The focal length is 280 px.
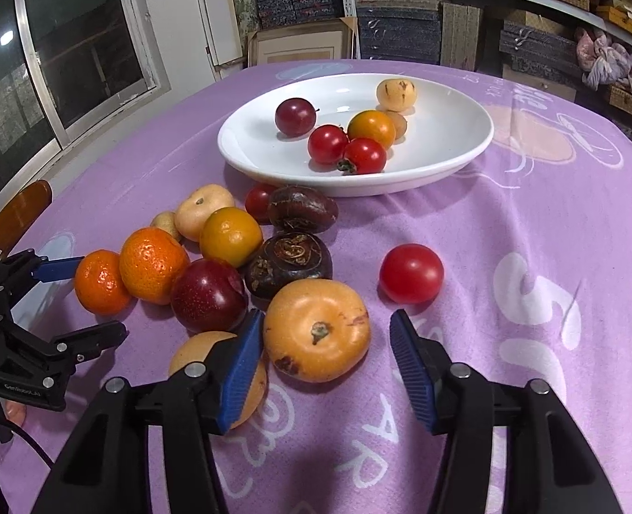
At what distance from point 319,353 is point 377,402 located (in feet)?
0.124

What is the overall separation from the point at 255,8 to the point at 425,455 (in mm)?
1921

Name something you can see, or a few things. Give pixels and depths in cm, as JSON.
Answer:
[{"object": "single red tomato", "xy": [410, 273], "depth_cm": 12.5}, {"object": "dark red plum", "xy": [295, 116], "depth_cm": 23.8}, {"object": "pale orange fruit", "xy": [316, 330], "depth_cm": 10.6}, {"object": "pale yellow fruit", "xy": [396, 92], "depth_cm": 24.7}, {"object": "white oval plate", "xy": [446, 145], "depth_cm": 21.5}, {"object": "yellow-orange tomato", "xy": [371, 128], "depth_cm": 19.4}]

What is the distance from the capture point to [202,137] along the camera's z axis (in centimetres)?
33.7

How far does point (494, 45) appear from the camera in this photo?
0.786 m

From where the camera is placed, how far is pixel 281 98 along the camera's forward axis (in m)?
0.304

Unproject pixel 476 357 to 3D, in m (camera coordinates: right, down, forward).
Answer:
(0.075, 0.048, 0.113)

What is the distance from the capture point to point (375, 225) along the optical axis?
0.177 meters

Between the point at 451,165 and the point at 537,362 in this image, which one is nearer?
the point at 537,362

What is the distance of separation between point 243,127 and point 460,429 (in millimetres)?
294

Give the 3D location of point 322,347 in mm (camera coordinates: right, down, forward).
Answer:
(2, 34, 104)

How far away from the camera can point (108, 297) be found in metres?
0.143

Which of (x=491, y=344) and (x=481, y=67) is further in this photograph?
(x=481, y=67)

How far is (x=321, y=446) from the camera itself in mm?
101

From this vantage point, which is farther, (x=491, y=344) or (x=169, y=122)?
(x=169, y=122)

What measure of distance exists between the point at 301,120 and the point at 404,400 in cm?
23.6

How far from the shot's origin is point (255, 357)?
0.326 feet

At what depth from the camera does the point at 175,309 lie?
128mm
